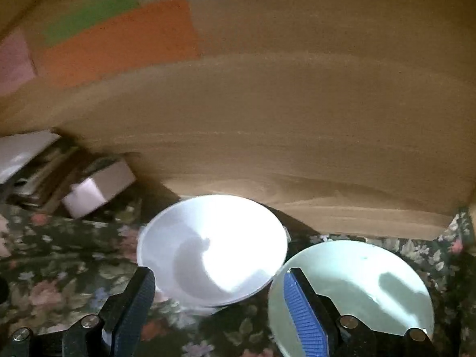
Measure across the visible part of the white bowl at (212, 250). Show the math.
True span ≈ 14.5 cm
Edges: (137, 250), (286, 250)
Span in pixels = 286 - 137 = 149 px
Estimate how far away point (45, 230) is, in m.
0.245
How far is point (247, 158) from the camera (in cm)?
25.5
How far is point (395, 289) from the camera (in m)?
0.182
